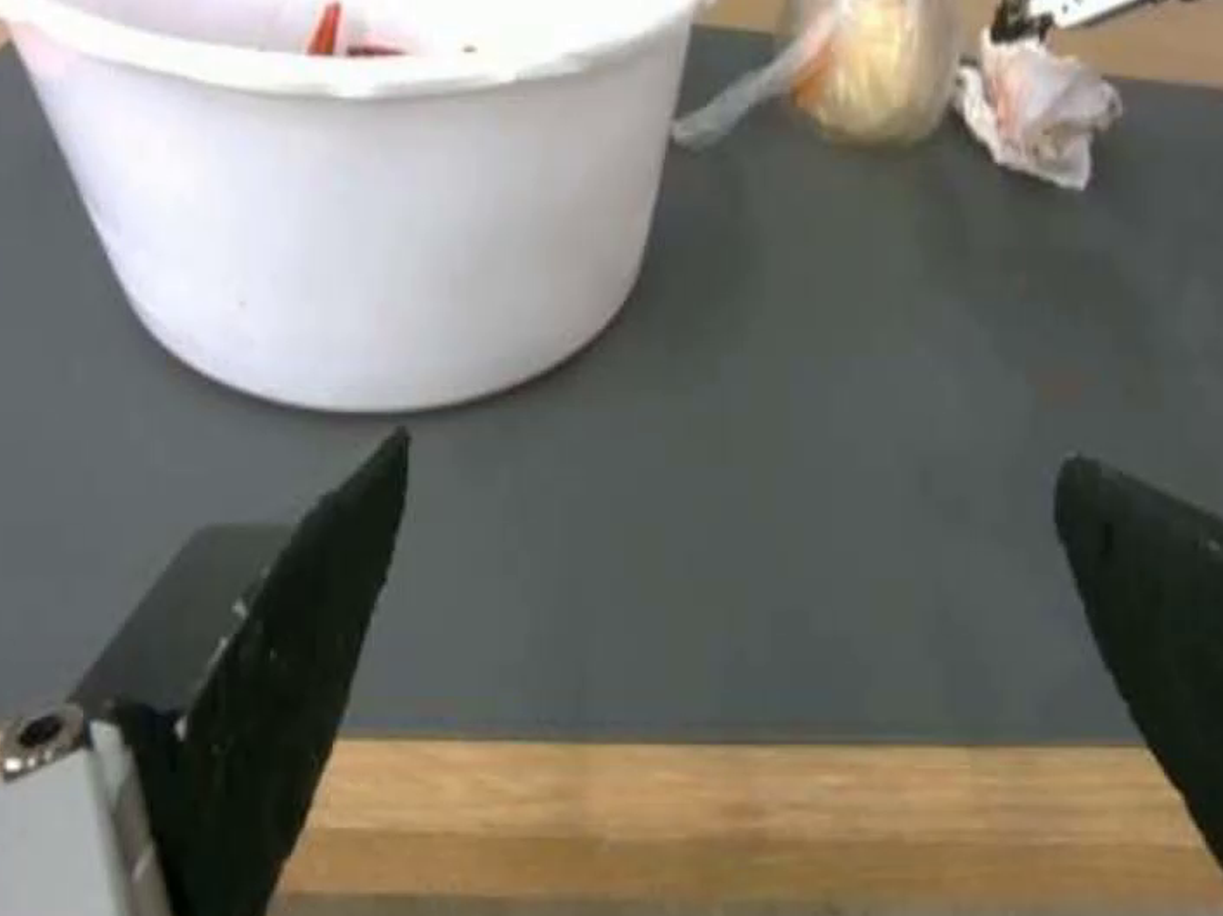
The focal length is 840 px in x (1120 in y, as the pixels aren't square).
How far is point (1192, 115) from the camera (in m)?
0.50
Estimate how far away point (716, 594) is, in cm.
23.1
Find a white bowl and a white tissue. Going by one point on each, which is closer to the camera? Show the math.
White bowl: pixel (380, 232), depth ≈ 22.0 cm
White tissue: pixel (1038, 106), depth ≈ 40.2 cm
Compare the depths: 22.0 < 40.2
Answer: white bowl
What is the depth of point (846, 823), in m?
0.20
